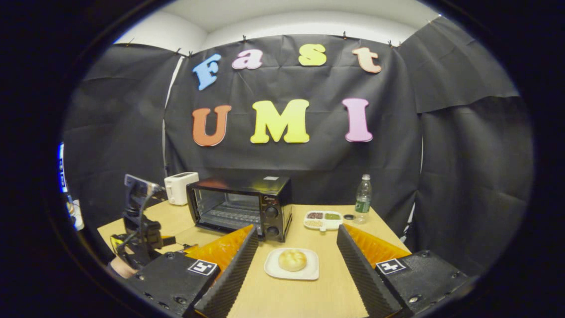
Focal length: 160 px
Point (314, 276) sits 26.4 centimeters from the camera.
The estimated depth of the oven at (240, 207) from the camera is 62.1 centimeters.
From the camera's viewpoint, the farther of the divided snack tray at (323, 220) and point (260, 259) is the divided snack tray at (323, 220).
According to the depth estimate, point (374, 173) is 80.3 centimeters from the camera.
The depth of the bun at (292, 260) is 29.9 centimeters.
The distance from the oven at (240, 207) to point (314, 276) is 44.1 centimeters.
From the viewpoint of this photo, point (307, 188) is 87.7 centimeters away.
